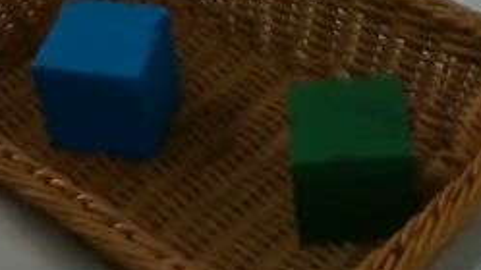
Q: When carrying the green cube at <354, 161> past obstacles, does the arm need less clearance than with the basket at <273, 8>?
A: yes
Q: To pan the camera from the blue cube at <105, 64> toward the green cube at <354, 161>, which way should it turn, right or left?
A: right
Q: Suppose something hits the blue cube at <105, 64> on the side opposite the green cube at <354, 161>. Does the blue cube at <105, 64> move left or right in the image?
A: right
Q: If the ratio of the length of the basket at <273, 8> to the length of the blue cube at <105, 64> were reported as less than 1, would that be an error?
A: yes
